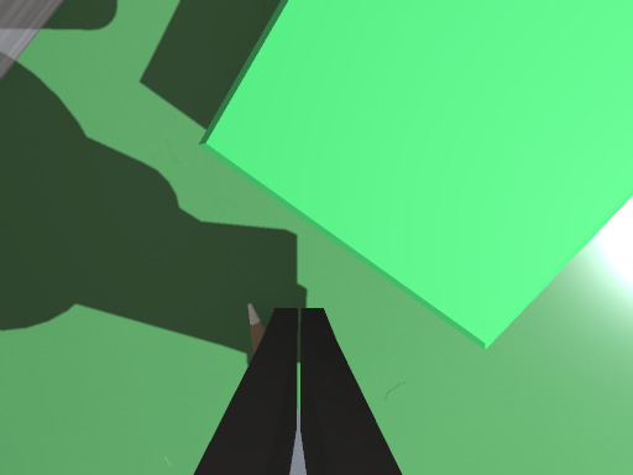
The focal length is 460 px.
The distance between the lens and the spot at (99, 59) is 11.3 centimetres.
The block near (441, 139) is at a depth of 6.2 centimetres.
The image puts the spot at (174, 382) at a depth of 13.4 centimetres.
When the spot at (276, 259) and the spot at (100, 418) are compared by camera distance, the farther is the spot at (100, 418).
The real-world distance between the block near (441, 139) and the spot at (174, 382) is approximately 10.8 centimetres.
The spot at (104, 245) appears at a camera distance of 12.6 centimetres.
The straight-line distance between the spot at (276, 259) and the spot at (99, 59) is 6.6 centimetres.
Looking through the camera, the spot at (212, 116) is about 11.2 centimetres away.
